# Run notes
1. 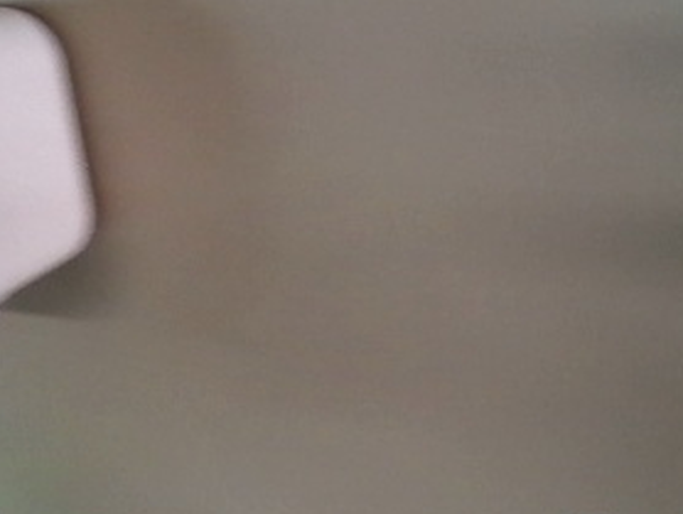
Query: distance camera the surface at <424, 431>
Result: 25.4 inches
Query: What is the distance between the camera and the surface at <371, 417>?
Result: 26.1 inches
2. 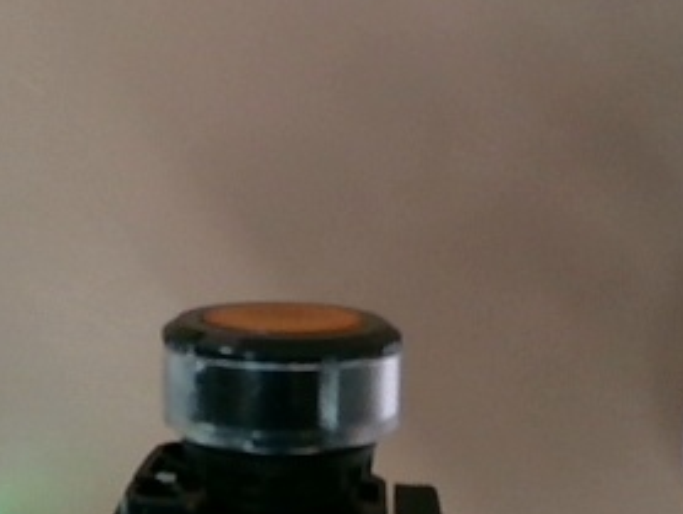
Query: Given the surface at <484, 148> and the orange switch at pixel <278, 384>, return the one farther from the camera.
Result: the surface at <484, 148>
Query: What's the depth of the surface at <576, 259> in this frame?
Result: 13.7 inches
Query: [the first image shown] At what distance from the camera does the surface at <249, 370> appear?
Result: 27.8 inches
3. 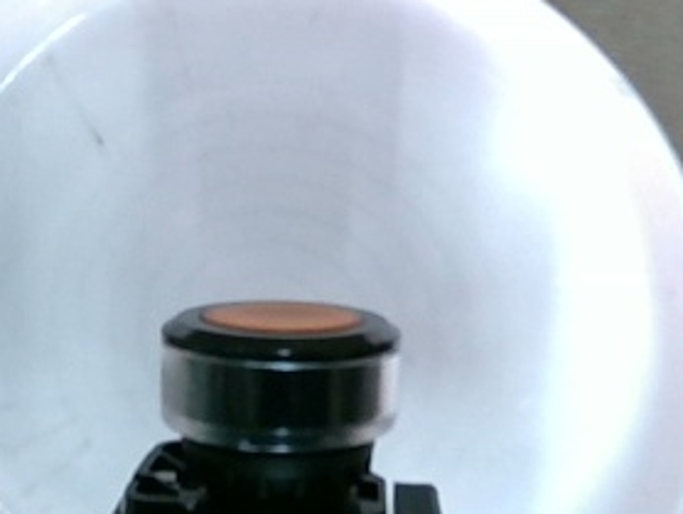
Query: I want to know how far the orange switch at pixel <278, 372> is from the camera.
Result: 5.3 inches
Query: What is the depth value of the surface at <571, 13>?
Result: 7.5 inches
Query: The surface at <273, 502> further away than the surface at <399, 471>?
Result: no
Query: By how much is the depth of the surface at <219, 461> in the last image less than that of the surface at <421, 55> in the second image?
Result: 8.2 inches
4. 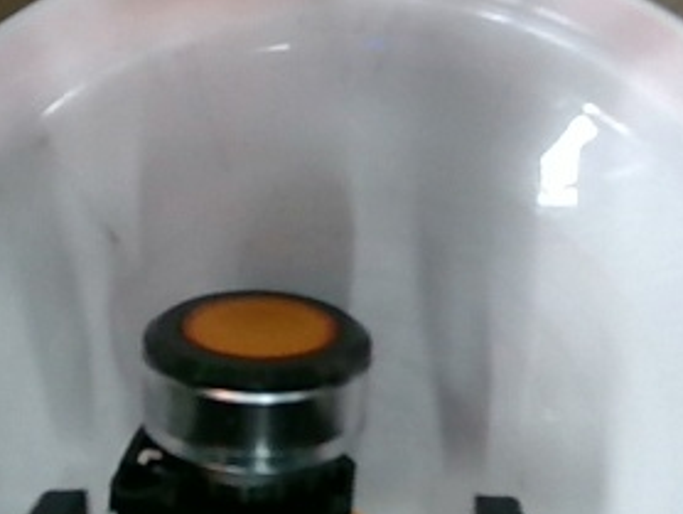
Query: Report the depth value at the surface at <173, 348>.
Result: 5.5 inches
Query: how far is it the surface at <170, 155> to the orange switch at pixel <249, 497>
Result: 2.2 inches
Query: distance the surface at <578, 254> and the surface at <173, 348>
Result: 2.6 inches
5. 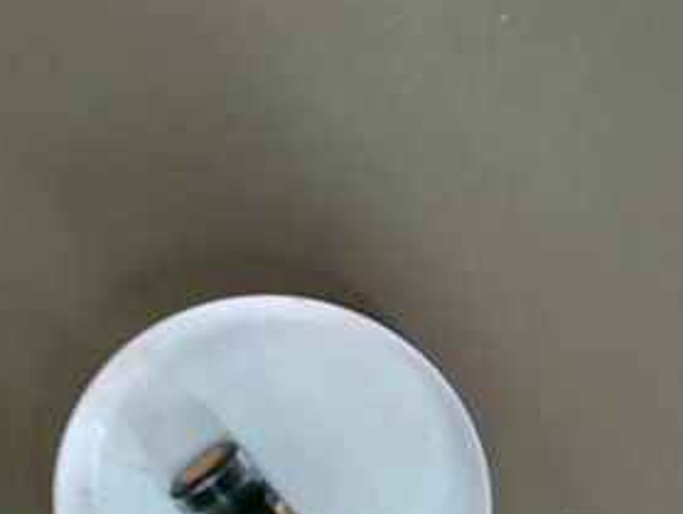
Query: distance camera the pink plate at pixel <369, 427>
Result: 16.5 inches
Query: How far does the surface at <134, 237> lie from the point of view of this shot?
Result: 16.2 inches
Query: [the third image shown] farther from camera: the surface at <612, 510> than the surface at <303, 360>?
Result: yes
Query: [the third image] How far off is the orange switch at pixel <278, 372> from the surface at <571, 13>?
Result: 4.0 inches
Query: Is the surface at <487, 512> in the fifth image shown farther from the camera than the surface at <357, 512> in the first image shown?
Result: no
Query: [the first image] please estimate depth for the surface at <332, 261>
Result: 25.0 inches
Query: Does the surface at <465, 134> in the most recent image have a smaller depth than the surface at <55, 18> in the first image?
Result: yes
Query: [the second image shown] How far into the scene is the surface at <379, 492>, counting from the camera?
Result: 5.7 inches
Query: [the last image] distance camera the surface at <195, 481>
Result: 15.8 inches
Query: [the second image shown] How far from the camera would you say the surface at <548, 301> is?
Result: 14.1 inches
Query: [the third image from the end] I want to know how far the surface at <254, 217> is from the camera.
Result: 8.0 inches
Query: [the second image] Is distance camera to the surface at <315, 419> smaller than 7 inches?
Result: yes
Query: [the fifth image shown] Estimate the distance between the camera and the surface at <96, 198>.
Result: 16.1 inches
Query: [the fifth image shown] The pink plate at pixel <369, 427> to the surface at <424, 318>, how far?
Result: 2.1 inches
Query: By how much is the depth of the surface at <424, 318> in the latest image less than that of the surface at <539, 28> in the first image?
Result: 3.9 inches
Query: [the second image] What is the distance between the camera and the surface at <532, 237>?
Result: 13.9 inches
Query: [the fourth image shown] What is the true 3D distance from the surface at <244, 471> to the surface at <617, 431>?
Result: 2.6 inches
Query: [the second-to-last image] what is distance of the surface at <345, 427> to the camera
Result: 5.6 inches
